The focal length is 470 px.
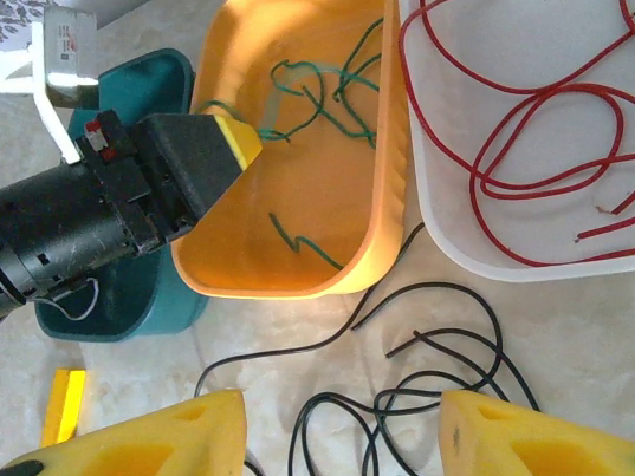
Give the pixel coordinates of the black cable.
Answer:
[401,411]

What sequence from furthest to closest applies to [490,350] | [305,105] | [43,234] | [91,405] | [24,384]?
[24,384]
[91,405]
[305,105]
[490,350]
[43,234]

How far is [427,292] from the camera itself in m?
0.292

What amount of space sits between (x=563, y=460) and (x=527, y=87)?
10.47 inches

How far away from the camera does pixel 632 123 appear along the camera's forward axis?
24.6 cm

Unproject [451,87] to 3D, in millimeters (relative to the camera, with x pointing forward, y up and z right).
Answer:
(305, 100, 89)

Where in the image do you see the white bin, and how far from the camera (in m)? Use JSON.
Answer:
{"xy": [446, 221], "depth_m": 0.239}

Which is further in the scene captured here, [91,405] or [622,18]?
[91,405]

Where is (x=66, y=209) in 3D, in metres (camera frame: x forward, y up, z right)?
(0.212, 0.013, -0.112)

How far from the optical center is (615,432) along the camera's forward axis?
22.3 centimetres

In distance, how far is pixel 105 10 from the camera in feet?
1.987

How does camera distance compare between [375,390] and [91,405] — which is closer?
[375,390]

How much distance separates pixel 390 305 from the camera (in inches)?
11.95

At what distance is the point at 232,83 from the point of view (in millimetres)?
385

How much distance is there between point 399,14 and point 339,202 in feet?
0.426

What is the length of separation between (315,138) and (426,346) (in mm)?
180

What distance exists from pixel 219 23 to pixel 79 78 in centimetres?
16.6

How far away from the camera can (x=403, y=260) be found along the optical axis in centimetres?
30.6

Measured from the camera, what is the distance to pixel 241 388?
353 mm
